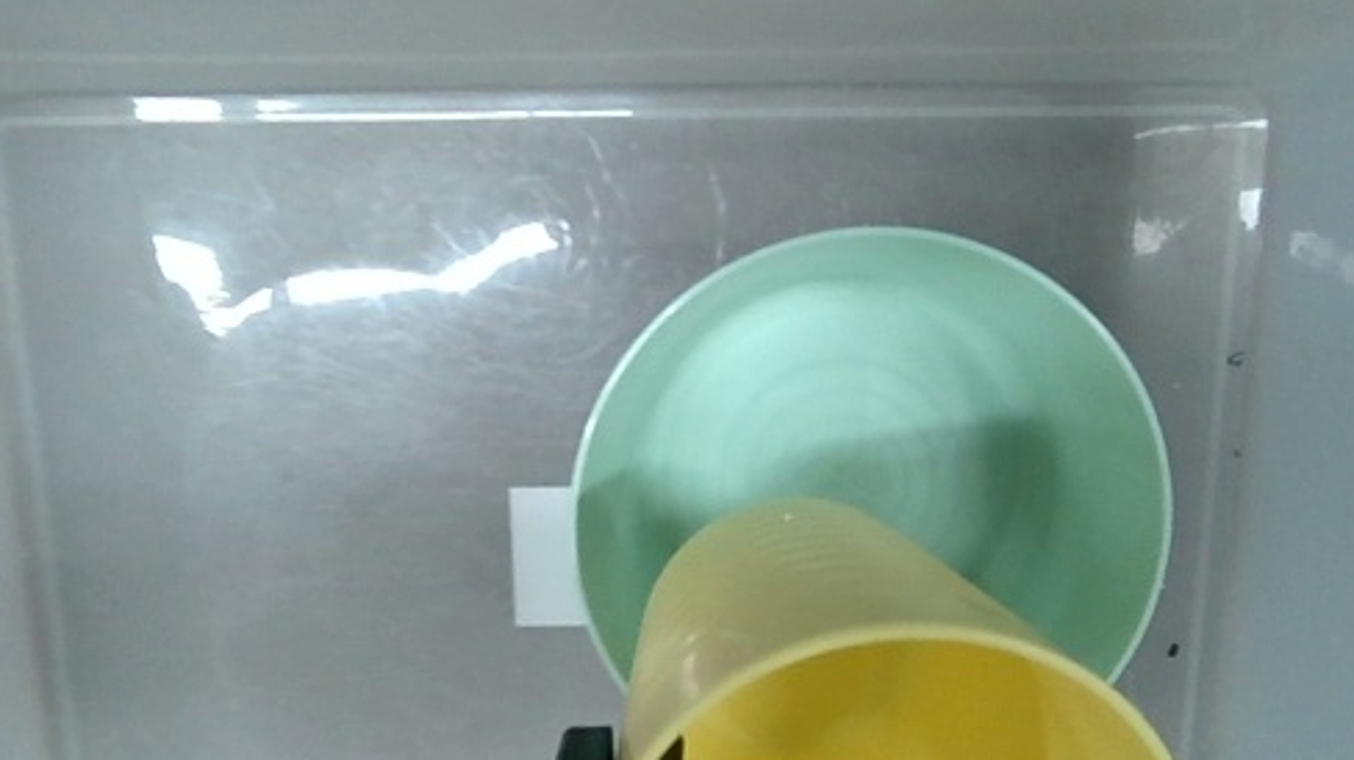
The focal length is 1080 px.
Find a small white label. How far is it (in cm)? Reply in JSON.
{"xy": [545, 542], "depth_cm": 26.0}
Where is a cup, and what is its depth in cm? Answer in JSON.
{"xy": [872, 719], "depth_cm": 23.3}
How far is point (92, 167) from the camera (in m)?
0.243
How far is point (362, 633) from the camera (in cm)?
26.6
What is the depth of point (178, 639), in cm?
26.6
